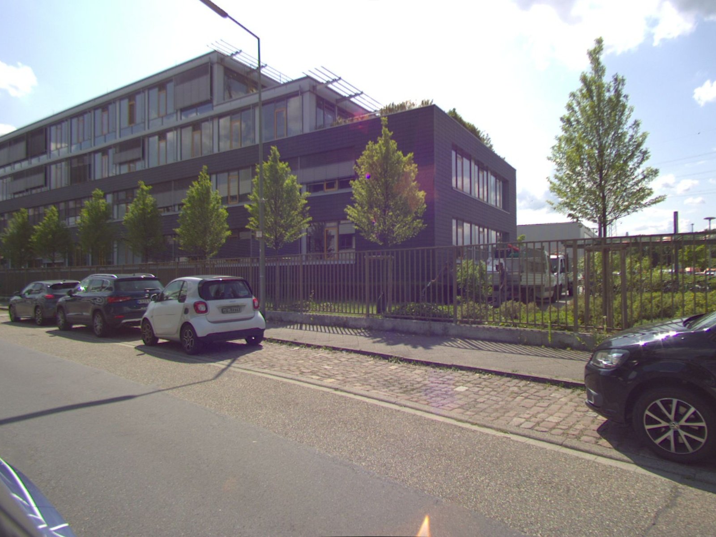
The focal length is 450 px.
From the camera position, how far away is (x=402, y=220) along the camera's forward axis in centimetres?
1229

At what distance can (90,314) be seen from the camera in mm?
11867

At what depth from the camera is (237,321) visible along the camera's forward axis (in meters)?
9.47

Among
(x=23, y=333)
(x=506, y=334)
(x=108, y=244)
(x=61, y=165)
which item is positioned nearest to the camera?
(x=506, y=334)

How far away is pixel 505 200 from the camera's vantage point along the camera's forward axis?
32.8 metres

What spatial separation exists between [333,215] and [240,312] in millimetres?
15760

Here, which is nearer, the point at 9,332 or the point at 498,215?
the point at 9,332

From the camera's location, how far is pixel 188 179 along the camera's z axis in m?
31.7

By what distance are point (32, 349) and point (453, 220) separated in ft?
62.3

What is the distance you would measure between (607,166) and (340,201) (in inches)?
676

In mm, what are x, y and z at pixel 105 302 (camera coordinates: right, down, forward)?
(-6343, 842, 11529)

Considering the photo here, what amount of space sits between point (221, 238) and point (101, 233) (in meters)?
10.3

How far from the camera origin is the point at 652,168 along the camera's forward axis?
820 cm

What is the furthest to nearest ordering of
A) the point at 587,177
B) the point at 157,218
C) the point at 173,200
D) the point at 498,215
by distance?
the point at 173,200 → the point at 498,215 → the point at 157,218 → the point at 587,177

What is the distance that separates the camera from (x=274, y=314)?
13.4 meters

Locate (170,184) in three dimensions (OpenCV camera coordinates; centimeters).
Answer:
(-1362, -595, 3307)

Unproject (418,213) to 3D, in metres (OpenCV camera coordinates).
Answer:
(1.71, -1.49, 12.45)

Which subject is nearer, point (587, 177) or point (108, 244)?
point (587, 177)

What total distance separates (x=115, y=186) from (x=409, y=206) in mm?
32397

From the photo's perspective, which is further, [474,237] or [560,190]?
[474,237]

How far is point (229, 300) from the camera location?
30.5ft

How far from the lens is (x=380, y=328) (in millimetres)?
10691

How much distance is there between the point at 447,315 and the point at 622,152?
4672 millimetres
